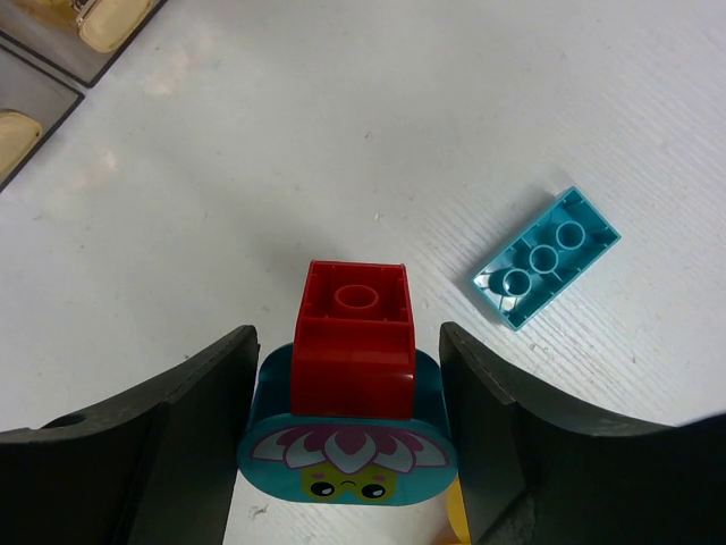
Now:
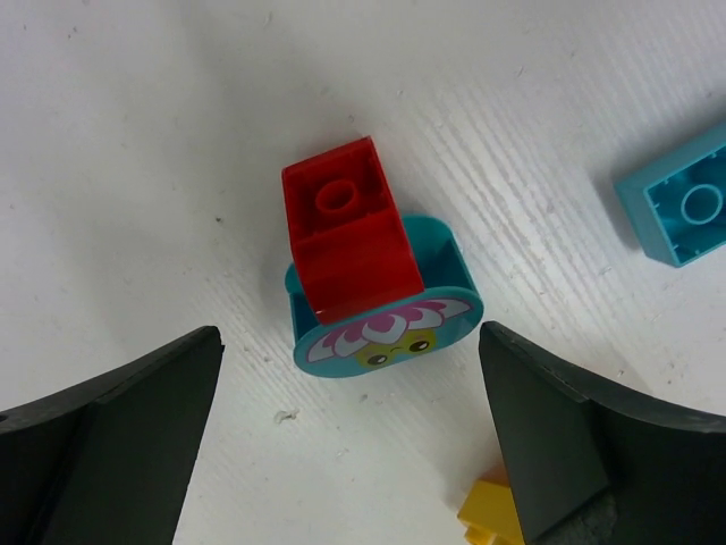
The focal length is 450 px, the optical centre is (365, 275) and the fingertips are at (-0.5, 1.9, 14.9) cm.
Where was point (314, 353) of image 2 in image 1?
[263, 448]
